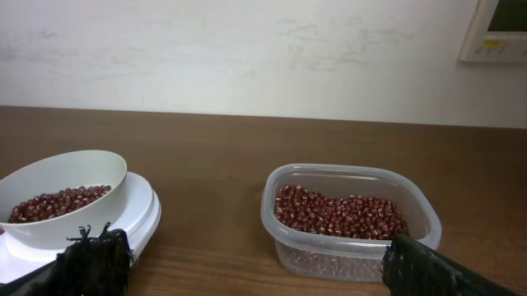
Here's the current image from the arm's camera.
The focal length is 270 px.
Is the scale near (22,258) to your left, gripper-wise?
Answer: yes
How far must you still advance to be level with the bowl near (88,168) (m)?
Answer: The along-axis distance from the fingertips to the bowl near (88,168) works out to 0.206m.
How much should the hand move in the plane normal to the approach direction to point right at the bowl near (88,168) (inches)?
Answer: The sideways and vertical offset from the gripper's axis to the bowl near (88,168) is 8.2in left and 3.3in down.
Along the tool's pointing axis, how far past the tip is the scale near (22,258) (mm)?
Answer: Along the tool axis, the scale near (22,258) sits beyond the tool tip by 108mm.
